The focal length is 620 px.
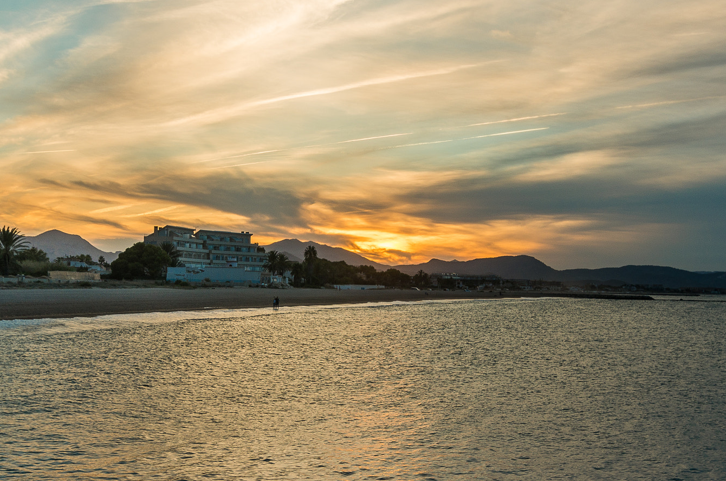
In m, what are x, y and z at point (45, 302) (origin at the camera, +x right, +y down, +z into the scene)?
(-34.43, 6.85, 67.33)

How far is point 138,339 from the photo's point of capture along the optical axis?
3878 centimetres

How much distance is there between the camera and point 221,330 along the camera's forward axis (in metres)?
48.4

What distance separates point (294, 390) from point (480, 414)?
7.06m

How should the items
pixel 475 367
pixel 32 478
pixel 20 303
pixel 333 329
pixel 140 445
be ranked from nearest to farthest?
pixel 32 478
pixel 140 445
pixel 475 367
pixel 333 329
pixel 20 303

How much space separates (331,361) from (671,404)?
16.0 meters

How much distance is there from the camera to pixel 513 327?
6528 cm

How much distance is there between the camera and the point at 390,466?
44.3 ft

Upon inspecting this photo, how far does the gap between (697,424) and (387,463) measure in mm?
11421

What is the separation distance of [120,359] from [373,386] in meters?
12.9

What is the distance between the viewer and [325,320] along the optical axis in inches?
2557

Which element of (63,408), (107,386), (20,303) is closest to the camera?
(63,408)

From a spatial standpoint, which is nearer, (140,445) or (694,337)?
(140,445)

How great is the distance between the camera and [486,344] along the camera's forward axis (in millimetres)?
45407

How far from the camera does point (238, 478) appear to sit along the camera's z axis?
12.1 meters

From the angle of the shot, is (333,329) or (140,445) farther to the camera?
(333,329)

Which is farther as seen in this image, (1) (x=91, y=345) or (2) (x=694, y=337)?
(2) (x=694, y=337)

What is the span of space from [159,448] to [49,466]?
2442 mm

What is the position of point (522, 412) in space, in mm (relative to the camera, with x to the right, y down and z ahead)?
(5231, 5677, 20218)

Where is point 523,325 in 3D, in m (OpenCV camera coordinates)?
(18.31, 9.80, 70.83)

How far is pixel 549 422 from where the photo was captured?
18692mm

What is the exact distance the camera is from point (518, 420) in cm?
1891

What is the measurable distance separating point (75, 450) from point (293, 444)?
4877 mm
